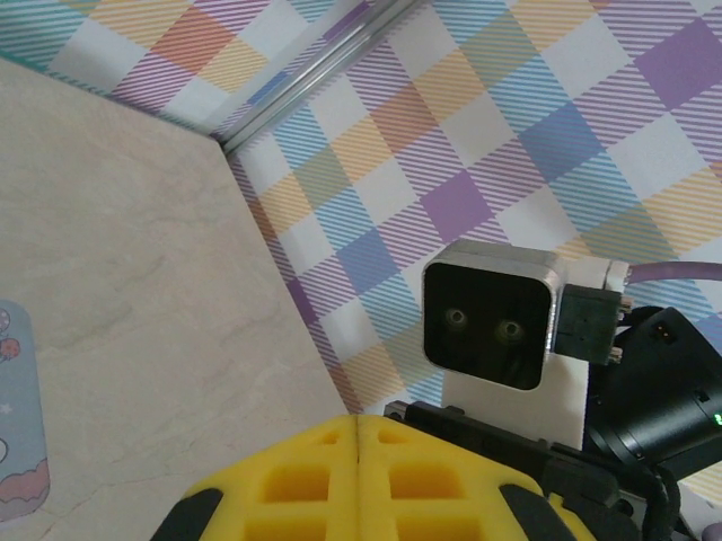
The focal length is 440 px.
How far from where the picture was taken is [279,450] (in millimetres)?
74

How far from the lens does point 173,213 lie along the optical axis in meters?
0.584

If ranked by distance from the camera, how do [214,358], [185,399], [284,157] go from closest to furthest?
[185,399] → [214,358] → [284,157]

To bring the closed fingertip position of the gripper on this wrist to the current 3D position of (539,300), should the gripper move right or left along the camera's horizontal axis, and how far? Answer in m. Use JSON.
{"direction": "right", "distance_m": 0.055}

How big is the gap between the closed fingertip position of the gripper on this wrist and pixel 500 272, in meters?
0.071

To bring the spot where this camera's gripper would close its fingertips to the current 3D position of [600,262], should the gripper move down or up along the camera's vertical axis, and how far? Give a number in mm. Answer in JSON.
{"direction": "up", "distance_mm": 38}

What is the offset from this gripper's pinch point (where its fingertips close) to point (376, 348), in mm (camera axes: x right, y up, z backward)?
(36, -97, -668)

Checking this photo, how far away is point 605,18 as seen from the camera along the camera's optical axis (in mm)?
623

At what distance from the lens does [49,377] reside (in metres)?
0.347

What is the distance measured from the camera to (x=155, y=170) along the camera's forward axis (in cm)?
59.7

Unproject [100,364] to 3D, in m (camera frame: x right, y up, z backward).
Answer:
(-0.225, -0.082, -0.390)

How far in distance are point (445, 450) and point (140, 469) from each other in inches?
15.03

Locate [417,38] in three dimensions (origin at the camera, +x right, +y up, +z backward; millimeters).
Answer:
(105, 385, -727)

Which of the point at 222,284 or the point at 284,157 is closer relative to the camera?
the point at 222,284

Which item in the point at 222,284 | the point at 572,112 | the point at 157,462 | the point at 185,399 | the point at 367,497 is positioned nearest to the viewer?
the point at 367,497

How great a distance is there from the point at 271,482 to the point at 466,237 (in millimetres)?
667

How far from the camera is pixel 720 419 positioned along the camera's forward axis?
0.577 feet

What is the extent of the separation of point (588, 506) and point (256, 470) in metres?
0.103

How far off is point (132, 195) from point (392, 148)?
1.351 feet

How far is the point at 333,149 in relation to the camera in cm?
78.9

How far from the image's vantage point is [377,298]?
76.0 cm

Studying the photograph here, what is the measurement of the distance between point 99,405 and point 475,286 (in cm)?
35.8

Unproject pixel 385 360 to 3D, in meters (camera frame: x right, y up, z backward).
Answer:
(0.052, -0.150, -0.754)

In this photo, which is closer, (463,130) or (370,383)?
(463,130)

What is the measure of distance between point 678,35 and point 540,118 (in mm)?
194

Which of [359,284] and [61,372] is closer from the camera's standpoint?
[61,372]

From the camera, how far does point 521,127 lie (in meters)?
0.669
